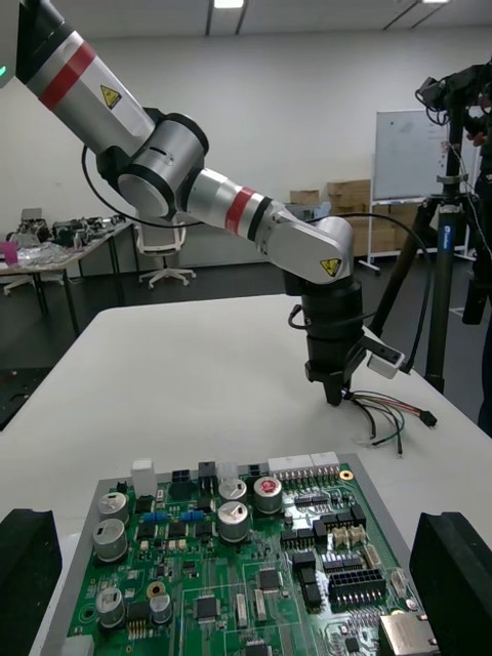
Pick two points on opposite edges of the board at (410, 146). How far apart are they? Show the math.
Actual size ≈ 87.1 cm
Opposite edges: (410, 111), (410, 198)
Apparent size = 198 − 111 = 87 px
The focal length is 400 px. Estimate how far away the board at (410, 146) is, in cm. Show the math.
Distance from the camera = focal length × actual size ÷ apparent size = 400 × 87.1 ÷ 87 = 400.5 cm
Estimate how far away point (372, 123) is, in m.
4.604
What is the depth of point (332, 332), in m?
0.561
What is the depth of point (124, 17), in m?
3.883
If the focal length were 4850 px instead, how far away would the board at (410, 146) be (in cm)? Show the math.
Distance from the camera = focal length × actual size ÷ apparent size = 4850 × 87.1 ÷ 87 = 4855.6 cm
